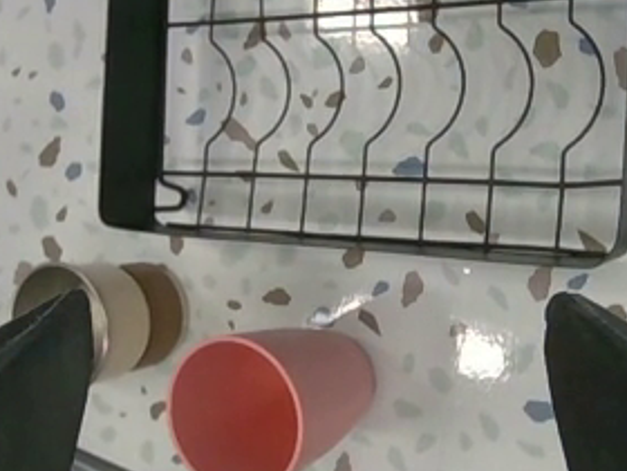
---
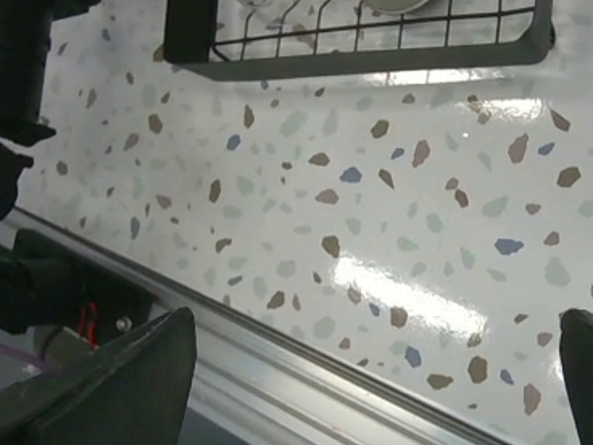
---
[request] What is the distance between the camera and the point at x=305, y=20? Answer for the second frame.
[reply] Roughly 52.3 centimetres.
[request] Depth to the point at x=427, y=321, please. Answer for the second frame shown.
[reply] Depth: 44.9 centimetres.
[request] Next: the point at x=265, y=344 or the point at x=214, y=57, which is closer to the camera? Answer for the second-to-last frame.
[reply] The point at x=265, y=344, it seems.
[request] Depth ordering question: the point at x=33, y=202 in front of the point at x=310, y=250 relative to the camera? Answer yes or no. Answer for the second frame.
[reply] no
